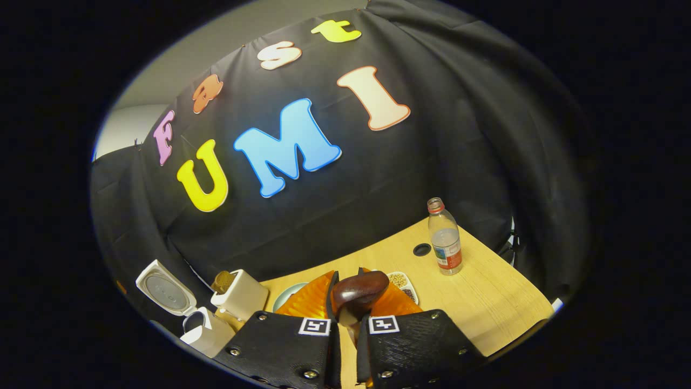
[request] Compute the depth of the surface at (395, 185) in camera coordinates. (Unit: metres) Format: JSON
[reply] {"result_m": 0.614}
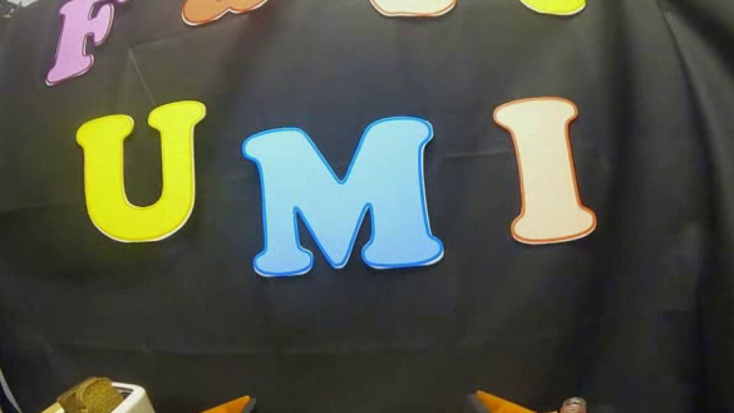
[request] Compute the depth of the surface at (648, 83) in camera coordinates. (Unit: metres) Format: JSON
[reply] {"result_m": 0.695}
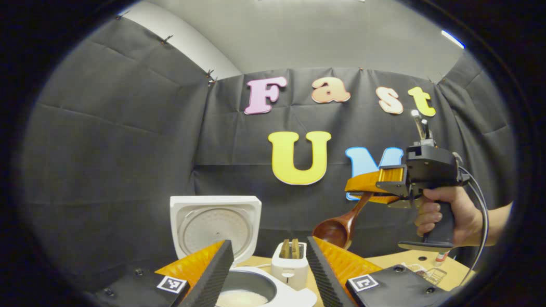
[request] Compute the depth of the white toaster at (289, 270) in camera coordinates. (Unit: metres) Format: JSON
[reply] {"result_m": 0.444}
